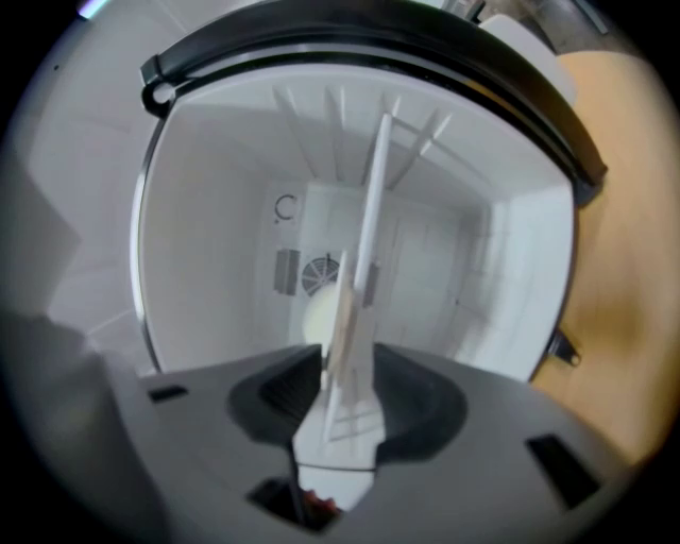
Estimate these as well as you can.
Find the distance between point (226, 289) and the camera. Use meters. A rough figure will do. It's 0.21 m away.
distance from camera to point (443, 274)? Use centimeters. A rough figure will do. That's 28 cm.
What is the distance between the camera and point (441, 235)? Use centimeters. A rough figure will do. That's 27 cm.
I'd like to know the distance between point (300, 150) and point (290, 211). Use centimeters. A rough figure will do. I'd say 13 cm.
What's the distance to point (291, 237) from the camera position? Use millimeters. Around 278 mm.
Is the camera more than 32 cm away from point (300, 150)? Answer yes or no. no
